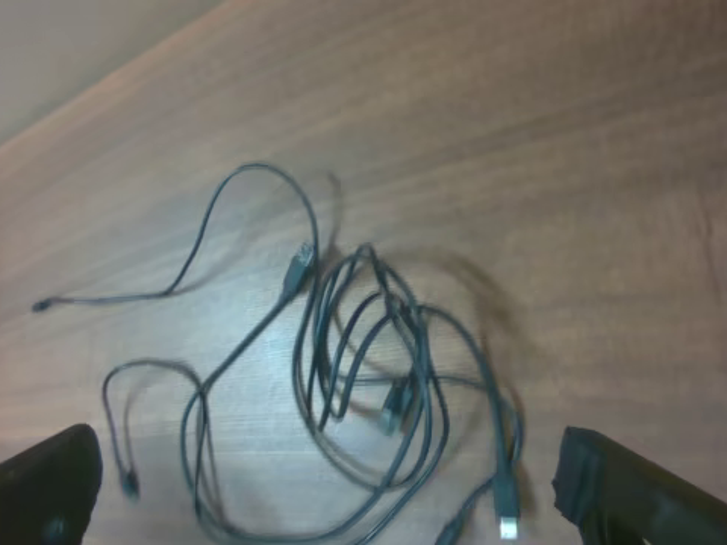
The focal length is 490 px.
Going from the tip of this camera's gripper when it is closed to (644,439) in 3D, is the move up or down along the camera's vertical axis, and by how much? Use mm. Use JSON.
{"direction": "down", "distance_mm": 45}

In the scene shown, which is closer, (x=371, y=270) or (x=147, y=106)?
(x=371, y=270)

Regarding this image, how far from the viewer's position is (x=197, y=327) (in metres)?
0.389

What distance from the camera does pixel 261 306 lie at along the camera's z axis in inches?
14.27

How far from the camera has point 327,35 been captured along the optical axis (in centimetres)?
38.0

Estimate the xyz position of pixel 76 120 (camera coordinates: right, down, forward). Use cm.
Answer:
(-32.6, -17.3, 53.5)

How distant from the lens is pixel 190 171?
16.85 inches

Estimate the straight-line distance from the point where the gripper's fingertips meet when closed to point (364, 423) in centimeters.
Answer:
22.1

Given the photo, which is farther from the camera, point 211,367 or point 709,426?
point 211,367

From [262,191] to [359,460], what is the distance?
0.693 ft

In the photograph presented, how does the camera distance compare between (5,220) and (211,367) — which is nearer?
(211,367)

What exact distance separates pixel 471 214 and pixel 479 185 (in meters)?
0.018

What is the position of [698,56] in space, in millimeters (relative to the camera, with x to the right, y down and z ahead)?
(172, -111, 259)

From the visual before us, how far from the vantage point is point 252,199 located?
0.386 m

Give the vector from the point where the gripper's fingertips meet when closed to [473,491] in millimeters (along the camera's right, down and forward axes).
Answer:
(65, 85, 177)

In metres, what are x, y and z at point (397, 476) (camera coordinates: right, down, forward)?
(0.020, 0.121, 0.292)

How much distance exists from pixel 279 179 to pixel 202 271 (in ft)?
0.331

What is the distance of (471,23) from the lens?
0.324m

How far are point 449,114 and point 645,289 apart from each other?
15.6 centimetres

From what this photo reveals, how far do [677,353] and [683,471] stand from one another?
0.175ft

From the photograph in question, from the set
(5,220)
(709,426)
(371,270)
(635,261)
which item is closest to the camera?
(709,426)

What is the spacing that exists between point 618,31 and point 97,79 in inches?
20.16

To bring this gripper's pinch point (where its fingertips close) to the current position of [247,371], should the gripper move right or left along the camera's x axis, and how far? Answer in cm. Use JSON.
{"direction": "left", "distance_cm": 8.0}

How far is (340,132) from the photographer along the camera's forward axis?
358 mm

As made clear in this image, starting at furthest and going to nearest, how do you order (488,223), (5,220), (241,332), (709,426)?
(5,220) > (241,332) > (488,223) > (709,426)

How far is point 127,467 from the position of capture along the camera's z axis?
39.9 cm

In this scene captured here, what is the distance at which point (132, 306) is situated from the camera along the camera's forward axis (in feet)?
1.413
